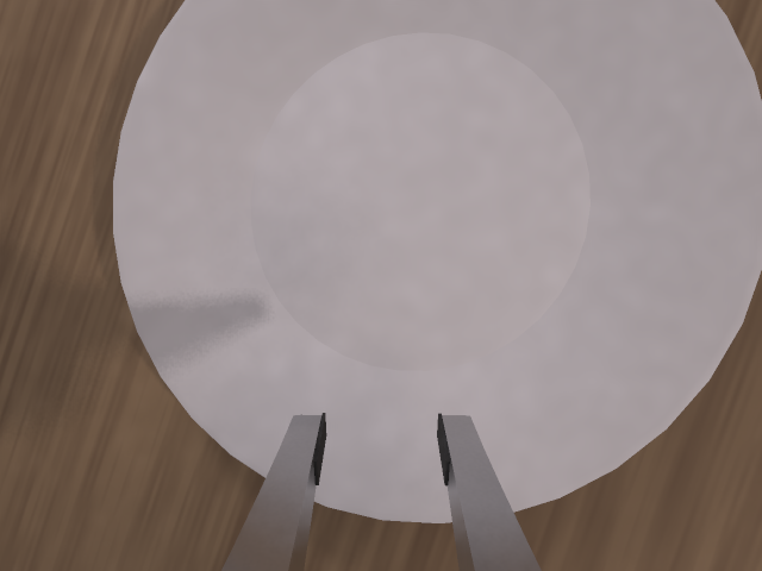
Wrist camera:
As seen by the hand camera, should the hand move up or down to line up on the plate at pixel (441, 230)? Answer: up
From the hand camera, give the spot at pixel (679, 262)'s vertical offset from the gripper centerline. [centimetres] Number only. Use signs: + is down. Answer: -2.0
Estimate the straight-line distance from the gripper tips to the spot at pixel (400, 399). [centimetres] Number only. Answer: 7.7
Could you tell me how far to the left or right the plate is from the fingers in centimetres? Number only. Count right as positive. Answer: +2.4
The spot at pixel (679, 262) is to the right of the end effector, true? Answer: Yes
